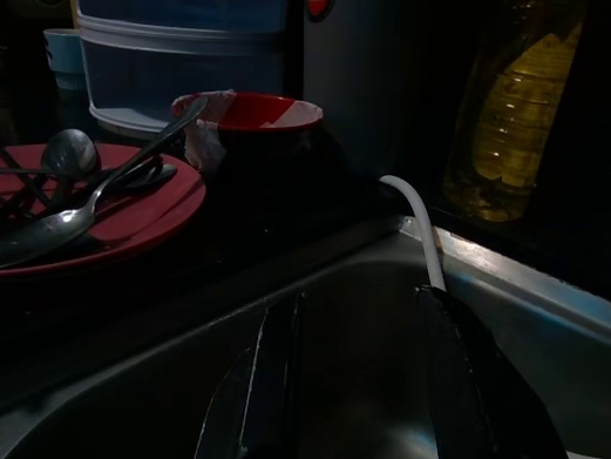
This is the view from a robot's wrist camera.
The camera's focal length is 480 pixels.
is pixel (482, 105) nearer to camera compared to pixel (212, 407)
Return a boolean.

false

How far is pixel (379, 220) from me, looking through this camera?

around 445 millimeters

Which sits in front relative to the camera, pixel (500, 290) or pixel (392, 452)?

pixel (500, 290)

Give the depth of pixel (406, 450) relative to the camera.

around 449 millimeters

